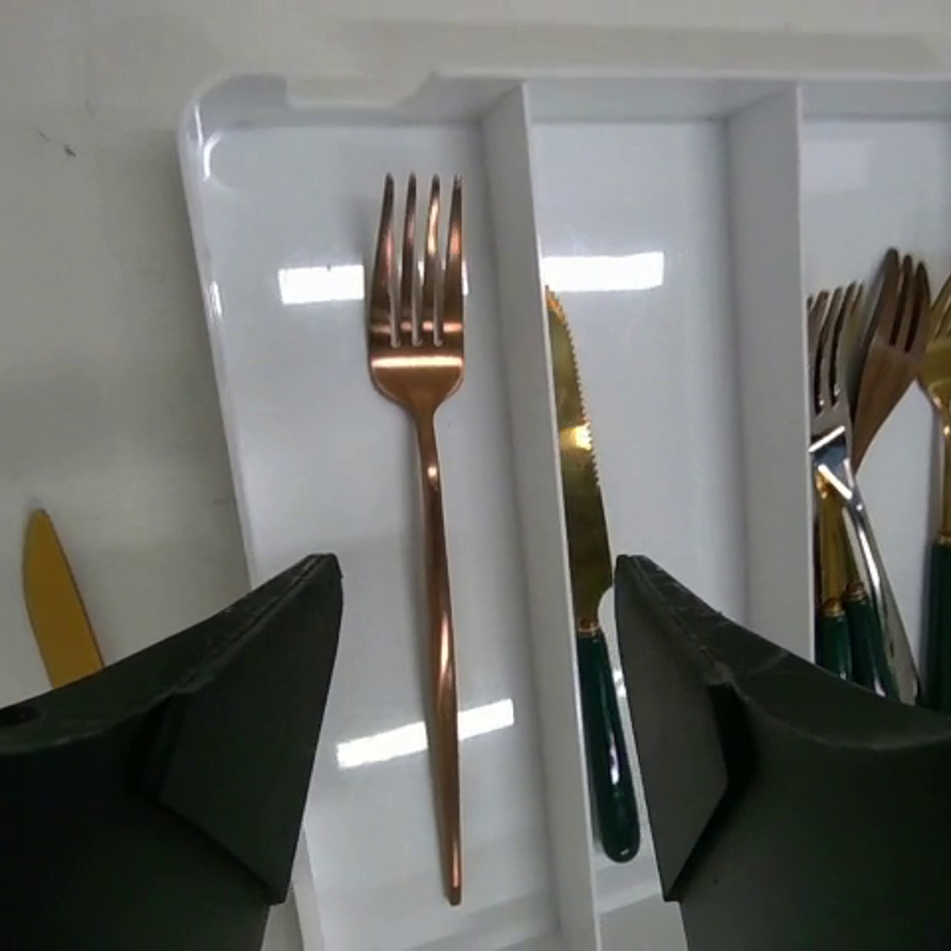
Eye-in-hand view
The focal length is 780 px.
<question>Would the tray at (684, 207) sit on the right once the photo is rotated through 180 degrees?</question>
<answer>no</answer>
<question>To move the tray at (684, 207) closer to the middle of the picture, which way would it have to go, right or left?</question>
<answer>left</answer>
